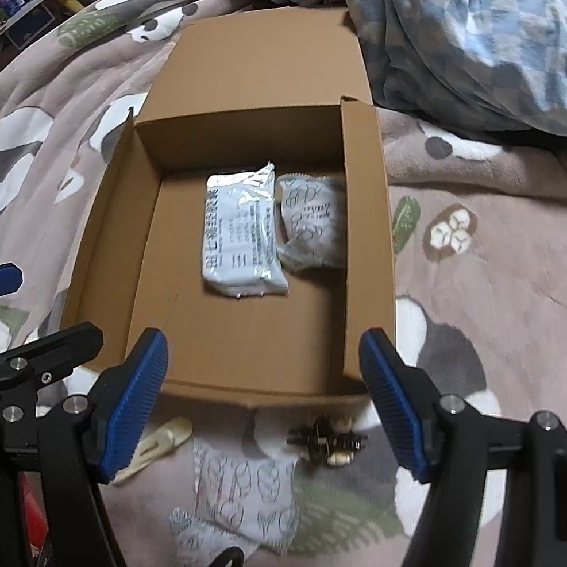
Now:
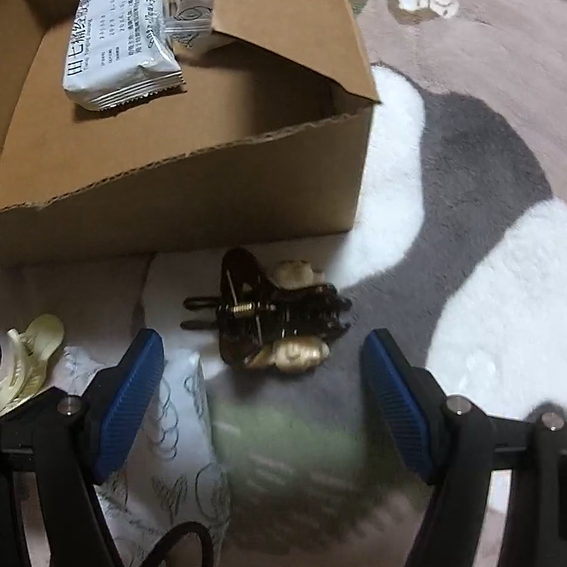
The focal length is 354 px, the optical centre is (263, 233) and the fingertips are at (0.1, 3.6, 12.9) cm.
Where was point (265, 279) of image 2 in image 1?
[330, 426]
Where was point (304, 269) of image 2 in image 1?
[348, 421]
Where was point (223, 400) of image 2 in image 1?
[298, 472]
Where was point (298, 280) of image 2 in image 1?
[345, 426]
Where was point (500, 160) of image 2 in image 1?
[460, 369]
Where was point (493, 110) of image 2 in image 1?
[465, 337]
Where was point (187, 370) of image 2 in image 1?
[289, 464]
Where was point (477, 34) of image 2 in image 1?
[475, 271]
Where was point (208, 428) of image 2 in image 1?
[291, 490]
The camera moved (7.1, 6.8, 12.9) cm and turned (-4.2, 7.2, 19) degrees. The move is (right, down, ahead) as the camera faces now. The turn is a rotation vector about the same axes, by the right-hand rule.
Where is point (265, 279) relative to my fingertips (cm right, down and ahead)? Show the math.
In image 1: (330, 426)
Lens distortion: too large to triangulate
Estimated depth: about 13.7 cm
Right of the camera = (x - centre x) * depth / focal length = (265 - 263) * 13.7 / 354 = 0.1 cm
Down from the camera = (y - centre y) * depth / focal length = (279 - 233) * 13.7 / 354 = 1.8 cm
From the fingertips = (right, down, depth) - fingertips = (0.1, 1.8, 13.7) - (0.1, 3.6, 12.9) = (0.0, -1.8, 0.8) cm
Between the fingers? maybe
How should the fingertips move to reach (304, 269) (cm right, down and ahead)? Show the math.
In image 1: (348, 421)
Lens distortion: too large to triangulate
Estimated depth: about 13.7 cm
Right of the camera = (x - centre x) * depth / focal length = (304 - 263) * 13.7 / 354 = 1.6 cm
Down from the camera = (y - centre y) * depth / focal length = (269 - 233) * 13.7 / 354 = 1.4 cm
From the fingertips = (right, down, depth) - fingertips = (1.6, 1.4, 13.7) - (0.1, 3.6, 12.9) = (1.5, -2.2, 0.8) cm
Between the fingers? no
